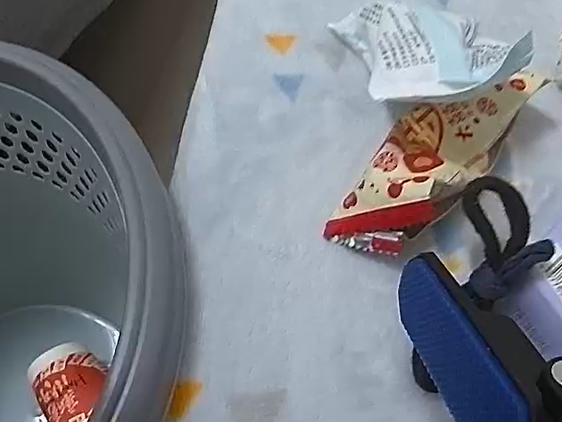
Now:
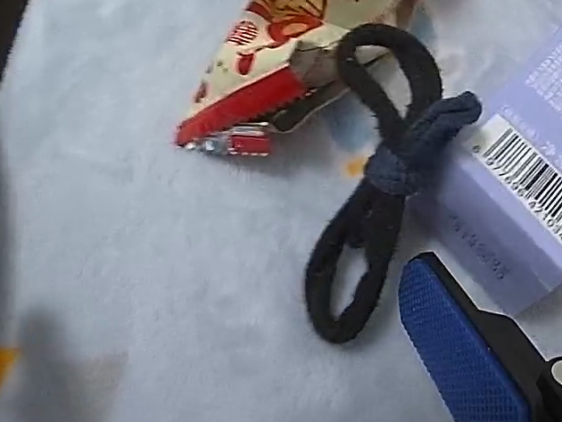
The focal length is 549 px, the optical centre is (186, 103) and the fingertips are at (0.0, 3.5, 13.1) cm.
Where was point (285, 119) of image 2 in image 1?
[413, 230]
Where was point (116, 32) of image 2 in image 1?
[273, 138]
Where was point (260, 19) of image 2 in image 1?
[397, 150]
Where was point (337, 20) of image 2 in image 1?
[450, 156]
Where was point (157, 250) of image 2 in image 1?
[309, 316]
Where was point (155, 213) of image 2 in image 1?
[308, 289]
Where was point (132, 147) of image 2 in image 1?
[290, 236]
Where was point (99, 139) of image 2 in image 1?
[264, 227]
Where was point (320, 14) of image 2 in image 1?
[436, 148]
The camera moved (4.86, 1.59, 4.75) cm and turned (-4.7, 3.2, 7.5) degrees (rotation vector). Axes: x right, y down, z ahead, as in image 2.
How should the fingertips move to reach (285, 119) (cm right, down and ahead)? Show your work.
Match in image 1: (413, 230)
Lens distortion: too large to triangulate
Depth by eye ≈ 13.9 cm
Right of the camera = (x − centre x) × depth / focal length = (285 − 186) × 13.9 / 549 = 2.5 cm
Down from the camera = (y − centre y) × depth / focal length = (119 − 103) × 13.9 / 549 = 0.4 cm
Offset = (right, down, depth) − fingertips = (2.5, 0.4, 13.9) − (0.0, 3.5, 13.1) = (2.5, -3.1, 0.8) cm
Between the fingers? no
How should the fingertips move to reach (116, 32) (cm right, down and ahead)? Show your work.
Match in image 1: (273, 138)
Lens distortion: small
Without the rotation = (273, 138) rotated by (4.7, -3.2, -7.5) degrees = (243, 83)
Shift in x = 243 − 116 = 127 px
Pixels from centre = 243 − 186 = 57 px
Depth = (focal length × move right − pixels from centre × move ahead) / shift = (549 × 4.86 − 57 × 4.75) / 127 = (2668.14 − 270.75) / 127 = 2397.39 / 127 = 18.9 cm
Right of the camera = (x − centre x) × depth / focal length = (116 − 186) × 18.9 / 549 = -2.4 cm
Down from the camera = (y − centre y) × depth / focal length = (32 − 103) × 18.9 / 549 = -2.4 cm
Offset = (right, down, depth) − fingertips = (-2.4, -2.4, 18.9) − (0.0, 3.5, 13.1) = (-2.4, -5.9, 5.8) cm
Between the fingers? no
